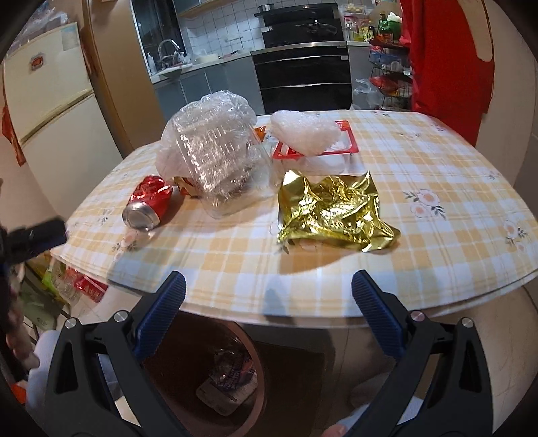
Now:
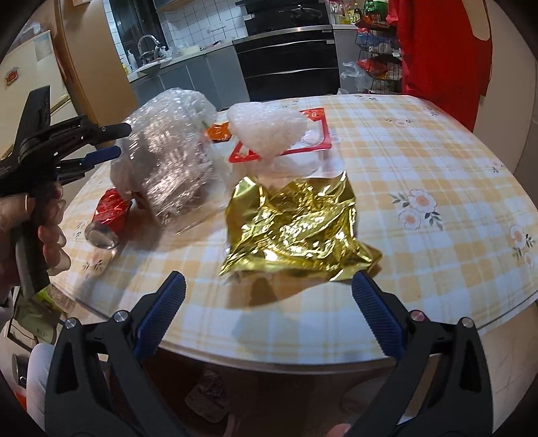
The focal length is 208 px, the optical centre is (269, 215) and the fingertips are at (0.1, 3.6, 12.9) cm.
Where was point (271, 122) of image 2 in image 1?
[315, 127]
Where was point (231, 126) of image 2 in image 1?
[275, 129]
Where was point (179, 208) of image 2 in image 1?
[230, 193]
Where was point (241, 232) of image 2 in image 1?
[290, 212]
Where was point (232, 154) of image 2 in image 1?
[275, 152]
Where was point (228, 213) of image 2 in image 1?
[280, 197]
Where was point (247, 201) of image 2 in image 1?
[293, 189]
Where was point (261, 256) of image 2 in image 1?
[307, 230]
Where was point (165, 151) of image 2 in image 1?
[218, 143]
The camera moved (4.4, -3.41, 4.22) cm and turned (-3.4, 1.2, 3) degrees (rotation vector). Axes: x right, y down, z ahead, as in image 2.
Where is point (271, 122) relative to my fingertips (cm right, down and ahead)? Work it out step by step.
Same point in image 1: (315, 127)
Lens distortion: too large to triangulate
Depth ≈ 20.2 cm
Right of the camera ≈ 0.2 cm
Down from the camera ≈ -9.8 cm
Offset = (right, down, depth) - fingertips = (0.2, -9.8, 20.2) - (0.1, 3.6, 12.9) = (0.1, -13.4, 7.3) cm
Between the fingers? no
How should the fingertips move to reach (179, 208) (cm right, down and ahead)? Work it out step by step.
Same point in image 1: (230, 193)
Lens distortion: too large to triangulate
Depth ≈ 22.5 cm
Right of the camera ≈ -10.4 cm
Down from the camera ≈ -0.8 cm
Offset = (right, down, depth) - fingertips = (-10.4, -0.8, 22.5) - (0.1, 3.6, 12.9) = (-10.5, -4.4, 9.6) cm
Between the fingers? no
